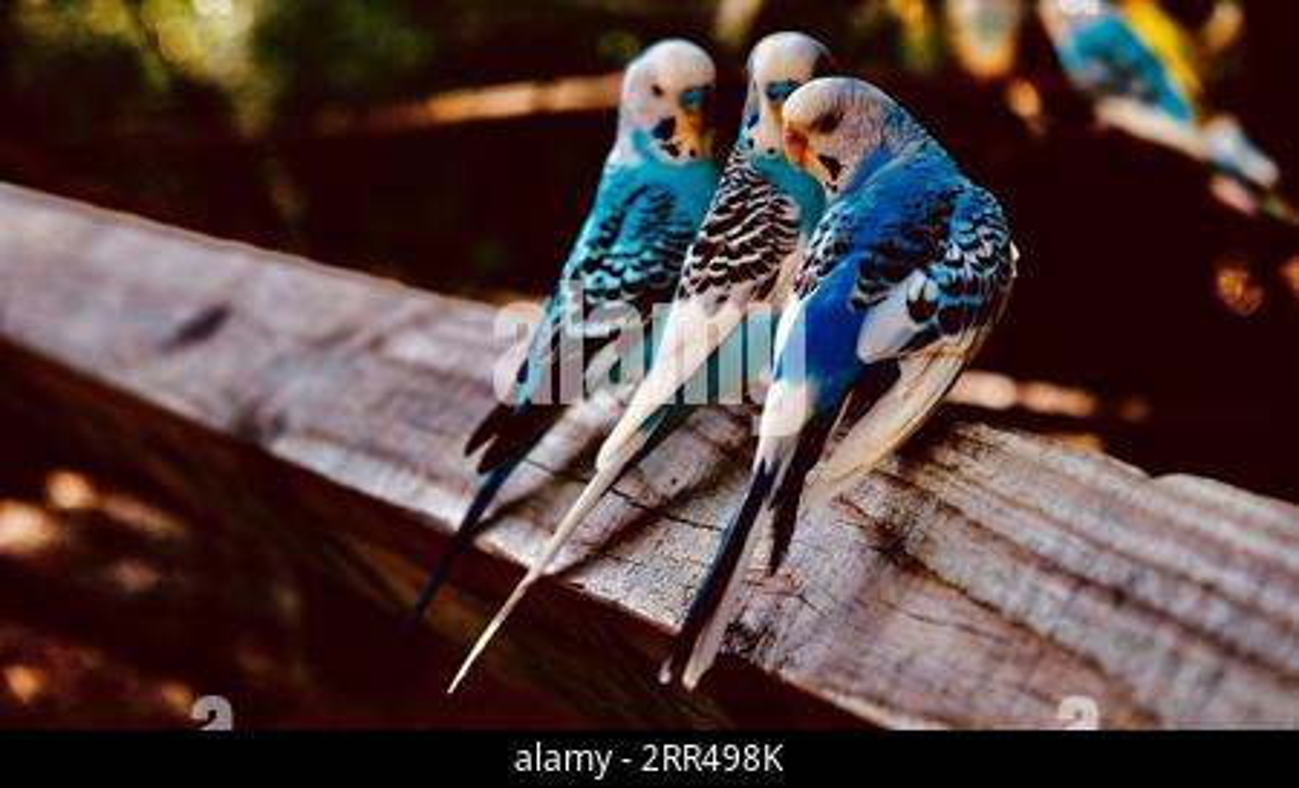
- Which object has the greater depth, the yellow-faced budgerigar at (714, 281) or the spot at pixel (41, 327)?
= spot at pixel (41, 327)
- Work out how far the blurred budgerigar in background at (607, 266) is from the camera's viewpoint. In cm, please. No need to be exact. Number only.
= 47
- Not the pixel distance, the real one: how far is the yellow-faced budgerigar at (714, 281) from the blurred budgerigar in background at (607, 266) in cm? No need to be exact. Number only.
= 5
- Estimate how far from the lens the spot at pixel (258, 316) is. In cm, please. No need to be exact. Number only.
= 56
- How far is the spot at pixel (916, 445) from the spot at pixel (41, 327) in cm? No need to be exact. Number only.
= 34
